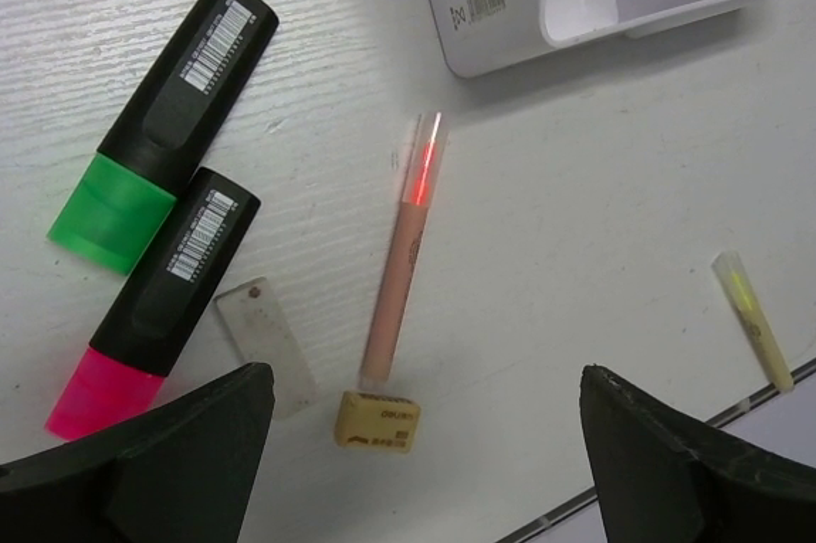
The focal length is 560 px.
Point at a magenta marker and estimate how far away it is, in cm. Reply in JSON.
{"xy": [146, 328], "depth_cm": 18.8}
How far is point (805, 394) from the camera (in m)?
0.385
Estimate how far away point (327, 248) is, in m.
0.225
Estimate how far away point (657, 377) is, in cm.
32.3
